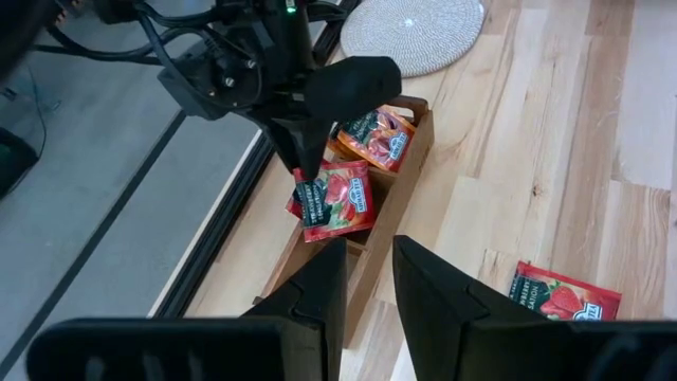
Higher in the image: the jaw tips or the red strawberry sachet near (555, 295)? the jaw tips
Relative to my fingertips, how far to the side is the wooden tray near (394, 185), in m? right: 0.04
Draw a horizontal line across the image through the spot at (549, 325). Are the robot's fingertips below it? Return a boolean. false
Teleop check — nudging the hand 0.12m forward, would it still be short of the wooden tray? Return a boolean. true
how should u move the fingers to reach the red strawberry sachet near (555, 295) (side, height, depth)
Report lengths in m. right: 0.17; down: 0.12; forward: 0.14
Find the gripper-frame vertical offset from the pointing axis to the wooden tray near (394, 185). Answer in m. down: 0.05
